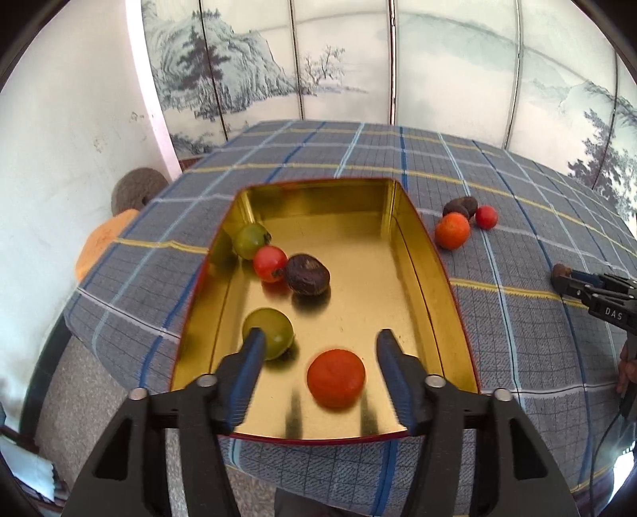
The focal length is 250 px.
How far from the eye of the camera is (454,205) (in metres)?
0.238

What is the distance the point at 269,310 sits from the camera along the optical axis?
6.52 inches

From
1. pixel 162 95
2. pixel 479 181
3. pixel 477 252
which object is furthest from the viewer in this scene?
pixel 162 95

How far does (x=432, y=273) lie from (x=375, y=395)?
0.100 meters

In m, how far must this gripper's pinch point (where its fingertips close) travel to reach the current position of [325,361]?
0.023

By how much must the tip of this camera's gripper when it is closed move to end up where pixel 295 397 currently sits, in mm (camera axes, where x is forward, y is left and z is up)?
(22, 16, -54)

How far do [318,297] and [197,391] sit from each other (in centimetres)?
14.9

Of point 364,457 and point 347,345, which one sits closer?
point 364,457

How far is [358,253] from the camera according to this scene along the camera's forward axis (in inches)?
9.43

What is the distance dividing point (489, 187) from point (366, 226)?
26.3 centimetres

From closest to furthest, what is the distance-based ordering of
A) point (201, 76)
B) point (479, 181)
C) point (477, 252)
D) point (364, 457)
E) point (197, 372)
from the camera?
point (364, 457) < point (197, 372) < point (477, 252) < point (479, 181) < point (201, 76)

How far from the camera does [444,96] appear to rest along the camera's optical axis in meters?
0.654

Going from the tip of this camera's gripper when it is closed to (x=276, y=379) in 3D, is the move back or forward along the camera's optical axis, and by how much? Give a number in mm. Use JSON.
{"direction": "forward", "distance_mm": 31}

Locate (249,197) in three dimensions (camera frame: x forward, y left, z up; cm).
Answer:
(25.4, 7.8, 7.9)

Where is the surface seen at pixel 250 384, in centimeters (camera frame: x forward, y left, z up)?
(8.5, 2.7, -4.5)

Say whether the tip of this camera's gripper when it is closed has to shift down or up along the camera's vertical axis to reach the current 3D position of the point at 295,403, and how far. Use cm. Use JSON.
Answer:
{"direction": "down", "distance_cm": 5.7}

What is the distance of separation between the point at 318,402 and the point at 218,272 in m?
0.133

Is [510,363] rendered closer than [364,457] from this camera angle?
No

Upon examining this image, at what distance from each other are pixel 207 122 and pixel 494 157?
145.3 cm

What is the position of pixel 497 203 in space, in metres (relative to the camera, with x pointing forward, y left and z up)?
(0.294, -0.273, 0.101)

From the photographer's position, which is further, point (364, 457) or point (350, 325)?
point (350, 325)

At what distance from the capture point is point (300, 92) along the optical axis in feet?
3.139

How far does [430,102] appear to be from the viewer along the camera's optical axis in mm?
692

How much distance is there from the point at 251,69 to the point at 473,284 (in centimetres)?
132.7

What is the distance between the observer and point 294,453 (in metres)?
0.126

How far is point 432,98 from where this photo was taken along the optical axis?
0.678 metres

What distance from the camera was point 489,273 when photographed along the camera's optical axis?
0.687 ft
